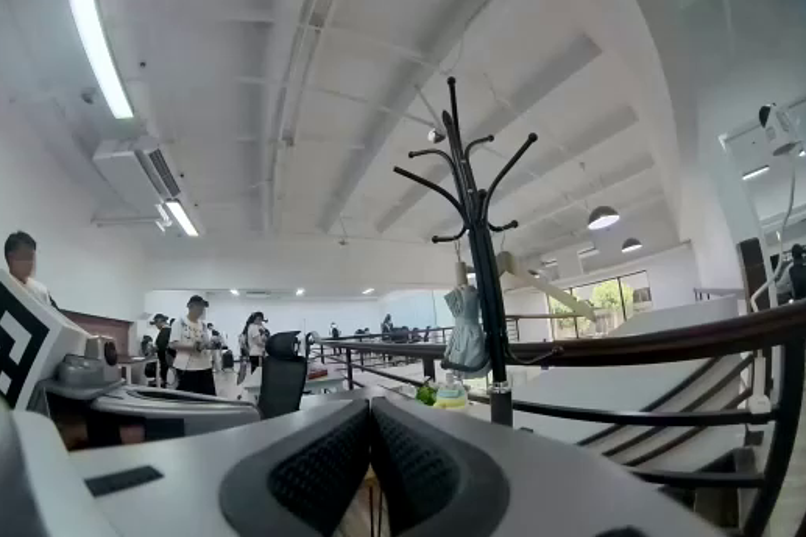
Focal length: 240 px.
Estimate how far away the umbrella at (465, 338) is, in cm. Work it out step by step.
Real size ≈ 19.9 cm
Opposite edges: (465, 284), (465, 372)
Apparent size = 372 - 284 = 88 px
Distance = focal length * real size / apparent size = 240 * 19.9 / 88 = 54.3 cm
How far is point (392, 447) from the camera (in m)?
0.09
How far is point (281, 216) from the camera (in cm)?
431.7
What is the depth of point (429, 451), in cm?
6.5
